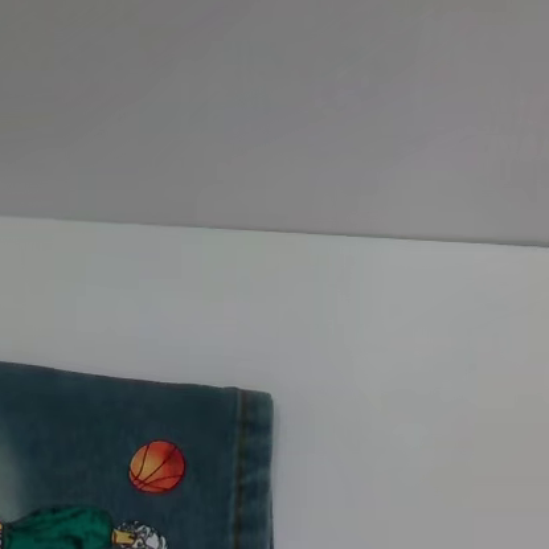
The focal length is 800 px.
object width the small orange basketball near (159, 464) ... 2.7 cm.
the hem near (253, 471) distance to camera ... 37.9 cm.
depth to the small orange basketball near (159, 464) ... 38.2 cm.
